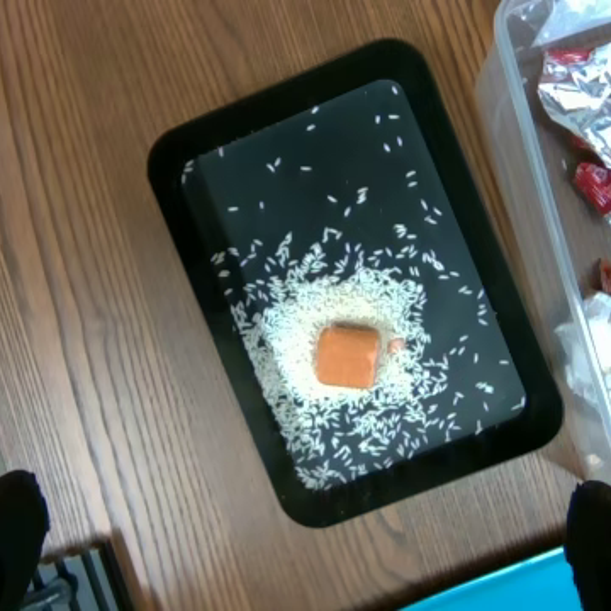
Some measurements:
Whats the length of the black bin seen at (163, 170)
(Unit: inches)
About 11.5 inches
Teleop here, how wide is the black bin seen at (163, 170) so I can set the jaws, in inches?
About 7.9 inches
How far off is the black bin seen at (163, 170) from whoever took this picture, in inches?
About 14.9 inches
